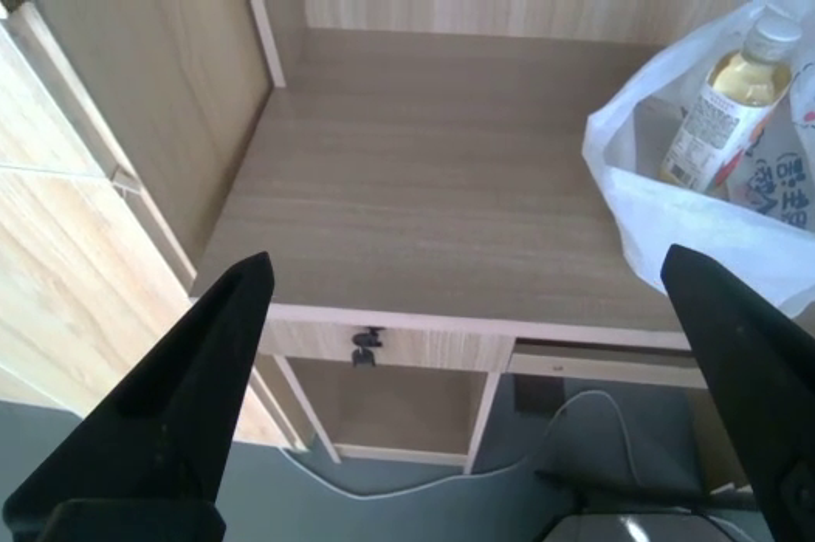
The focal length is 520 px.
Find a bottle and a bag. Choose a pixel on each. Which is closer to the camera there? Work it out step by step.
Bottle: at (744, 90), depth ≈ 44.6 cm
Bag: at (798, 161), depth ≈ 51.2 cm
Comparison: 44.6 < 51.2
Closer to the camera: bottle
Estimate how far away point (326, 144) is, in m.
0.60
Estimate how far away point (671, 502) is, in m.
1.05
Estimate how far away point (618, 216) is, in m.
0.44
